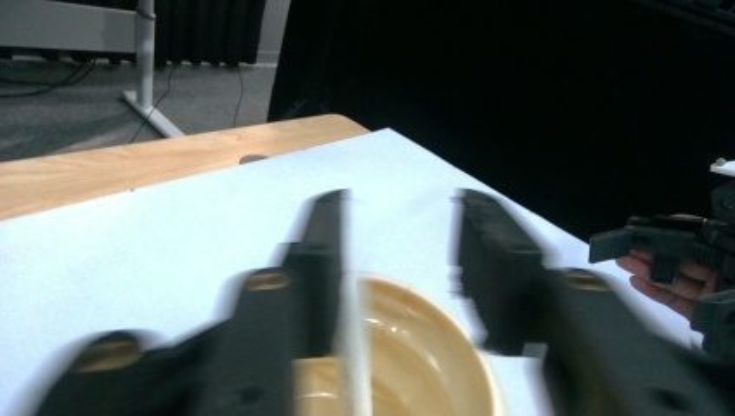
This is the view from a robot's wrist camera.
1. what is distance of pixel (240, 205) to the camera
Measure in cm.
The distance from the camera to pixel (240, 205) is 33.0 cm.
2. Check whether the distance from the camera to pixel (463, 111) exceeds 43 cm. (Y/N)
Y
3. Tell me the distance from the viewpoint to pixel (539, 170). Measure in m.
Pixel (539, 170) sits 0.953 m from the camera.
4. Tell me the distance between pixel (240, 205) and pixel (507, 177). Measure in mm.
The Euclidean distance from pixel (240, 205) to pixel (507, 177) measures 815 mm.
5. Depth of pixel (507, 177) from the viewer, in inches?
Along the camera's viewing axis, pixel (507, 177) is 38.8 in out.
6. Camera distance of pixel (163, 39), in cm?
Pixel (163, 39) is at a depth of 200.1 cm.
